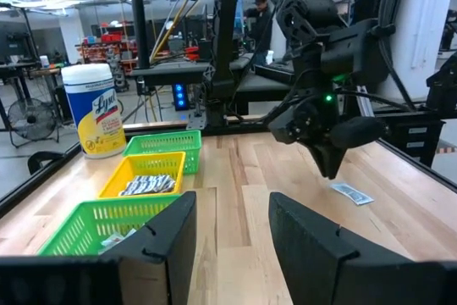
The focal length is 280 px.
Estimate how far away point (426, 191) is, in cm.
46.8
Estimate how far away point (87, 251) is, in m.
0.374
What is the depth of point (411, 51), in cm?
338.3
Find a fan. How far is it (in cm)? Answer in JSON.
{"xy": [30, 113], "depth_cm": 342.1}
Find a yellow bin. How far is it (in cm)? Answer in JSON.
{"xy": [154, 163], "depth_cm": 56.7}
